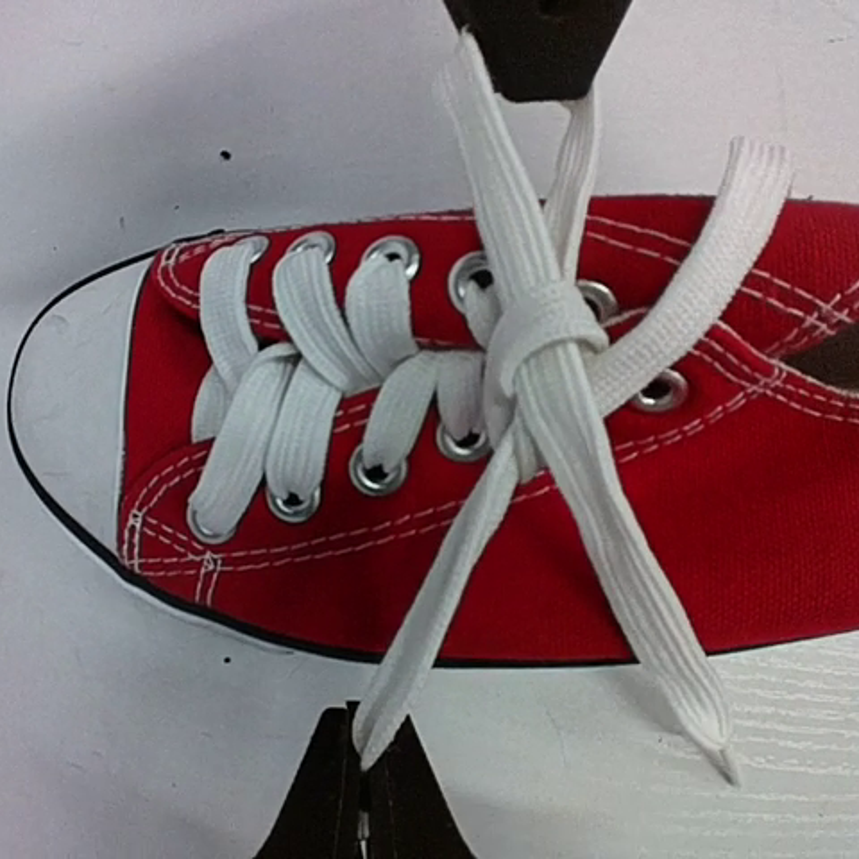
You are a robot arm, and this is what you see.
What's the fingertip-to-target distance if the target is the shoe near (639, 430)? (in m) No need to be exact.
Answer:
About 0.06 metres from the shoe near (639, 430).
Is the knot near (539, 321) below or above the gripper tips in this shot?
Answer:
The knot near (539, 321) appears above the gripper tips in the shot.
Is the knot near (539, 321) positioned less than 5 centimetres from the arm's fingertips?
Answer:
No.
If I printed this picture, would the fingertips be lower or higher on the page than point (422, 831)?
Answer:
The fingertips are higher in the picture.
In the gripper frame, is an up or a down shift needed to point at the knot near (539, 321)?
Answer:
For pointing at the knot near (539, 321), the required vertical shift in gripper coordinates is up.
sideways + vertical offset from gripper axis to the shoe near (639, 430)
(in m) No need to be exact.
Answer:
Move the gripper 0.04 metres right and 0.05 metres up.
